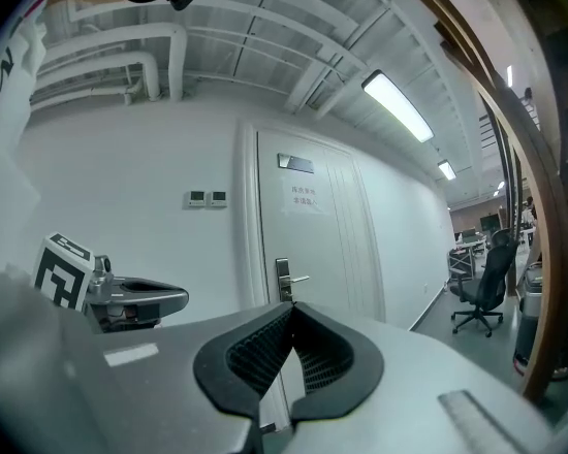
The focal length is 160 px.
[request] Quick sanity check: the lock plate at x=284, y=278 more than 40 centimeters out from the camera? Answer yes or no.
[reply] Yes.
